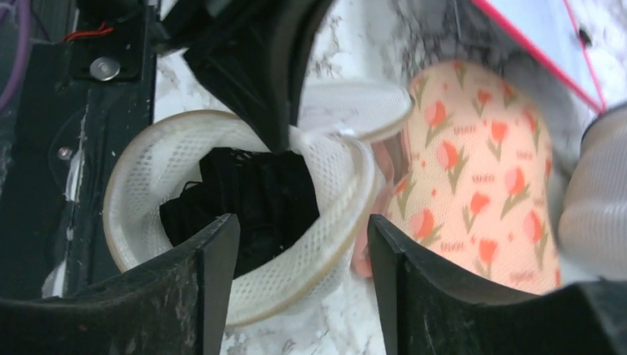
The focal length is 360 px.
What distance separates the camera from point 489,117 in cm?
36.1

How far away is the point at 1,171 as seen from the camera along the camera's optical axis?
33.7cm

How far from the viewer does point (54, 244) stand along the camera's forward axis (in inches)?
12.59

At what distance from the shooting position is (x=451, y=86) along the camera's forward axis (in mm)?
374

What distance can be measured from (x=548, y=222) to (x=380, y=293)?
30.4 cm

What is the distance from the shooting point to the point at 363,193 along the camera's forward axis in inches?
9.14

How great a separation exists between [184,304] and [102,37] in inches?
16.42

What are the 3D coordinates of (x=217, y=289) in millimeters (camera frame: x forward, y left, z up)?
(115, 30, -35)

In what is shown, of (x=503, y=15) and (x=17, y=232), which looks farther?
(x=17, y=232)

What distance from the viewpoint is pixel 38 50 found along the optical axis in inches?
15.25

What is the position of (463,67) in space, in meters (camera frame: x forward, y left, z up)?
(0.393, -0.164, 0.120)

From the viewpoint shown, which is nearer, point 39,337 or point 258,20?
point 39,337

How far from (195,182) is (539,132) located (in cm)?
35.2

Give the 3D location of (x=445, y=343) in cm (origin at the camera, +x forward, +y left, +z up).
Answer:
(6.0, -2.2, -2.8)

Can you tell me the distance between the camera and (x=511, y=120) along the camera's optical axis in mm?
365

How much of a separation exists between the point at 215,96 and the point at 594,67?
1.743 ft

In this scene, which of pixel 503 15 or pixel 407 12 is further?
pixel 407 12

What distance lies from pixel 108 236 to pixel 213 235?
0.389ft

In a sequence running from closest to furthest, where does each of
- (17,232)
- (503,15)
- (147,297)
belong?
(147,297) < (503,15) < (17,232)

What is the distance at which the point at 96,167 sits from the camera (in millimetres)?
351

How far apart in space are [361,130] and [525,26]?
0.180 metres

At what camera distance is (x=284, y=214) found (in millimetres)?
285

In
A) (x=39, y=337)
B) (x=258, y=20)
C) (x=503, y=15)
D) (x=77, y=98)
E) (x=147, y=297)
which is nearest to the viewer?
(x=39, y=337)
